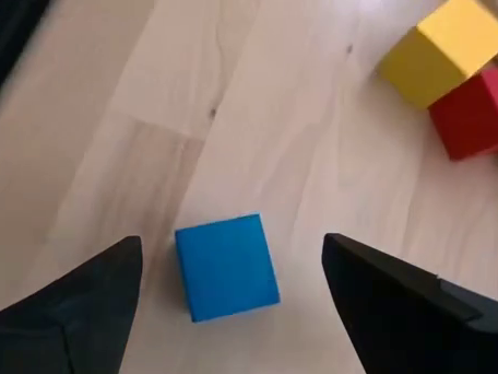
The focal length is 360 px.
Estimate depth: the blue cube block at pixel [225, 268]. Around 4.4 inches.
